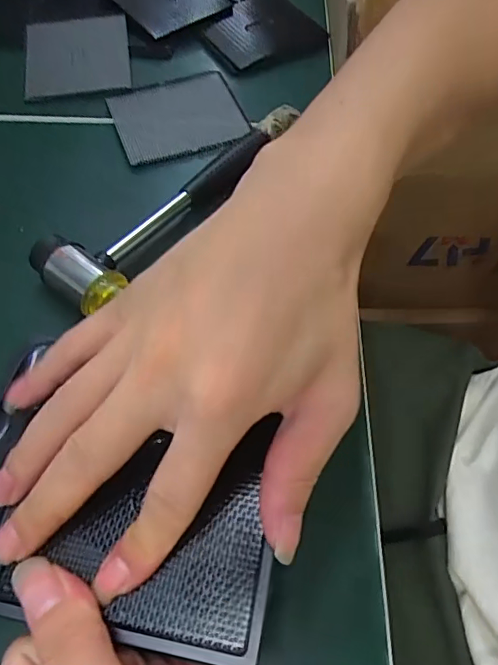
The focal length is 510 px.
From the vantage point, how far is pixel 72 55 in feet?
1.553

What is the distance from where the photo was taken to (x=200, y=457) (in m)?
0.176

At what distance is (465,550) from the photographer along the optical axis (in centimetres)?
40.4

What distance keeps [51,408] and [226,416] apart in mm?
76

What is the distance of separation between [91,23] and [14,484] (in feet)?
1.490

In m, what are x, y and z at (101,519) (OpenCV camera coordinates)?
(-0.060, 0.075, 0.207)

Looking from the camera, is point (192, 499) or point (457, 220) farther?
point (457, 220)

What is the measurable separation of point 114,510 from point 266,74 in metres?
0.422

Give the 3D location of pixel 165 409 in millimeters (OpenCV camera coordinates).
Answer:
(-30, 27, 183)

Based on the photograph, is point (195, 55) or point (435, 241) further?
point (435, 241)

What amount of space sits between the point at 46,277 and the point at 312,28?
372 mm

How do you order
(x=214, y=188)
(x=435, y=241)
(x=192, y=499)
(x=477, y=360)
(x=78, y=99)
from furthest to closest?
(x=435, y=241) → (x=477, y=360) → (x=78, y=99) → (x=214, y=188) → (x=192, y=499)

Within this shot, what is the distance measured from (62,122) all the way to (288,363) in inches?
14.62

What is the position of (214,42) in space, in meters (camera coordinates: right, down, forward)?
(-0.034, -0.278, 0.492)

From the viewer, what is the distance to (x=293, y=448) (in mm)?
194

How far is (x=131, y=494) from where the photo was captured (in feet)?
0.694

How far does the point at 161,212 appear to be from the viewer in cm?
36.4

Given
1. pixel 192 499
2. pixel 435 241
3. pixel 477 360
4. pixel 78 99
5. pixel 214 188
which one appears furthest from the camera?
pixel 435 241

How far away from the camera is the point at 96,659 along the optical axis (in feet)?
0.556

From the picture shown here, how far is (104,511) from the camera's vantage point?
0.685 ft

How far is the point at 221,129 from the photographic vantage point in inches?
17.29

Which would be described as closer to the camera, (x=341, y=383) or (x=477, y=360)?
(x=341, y=383)
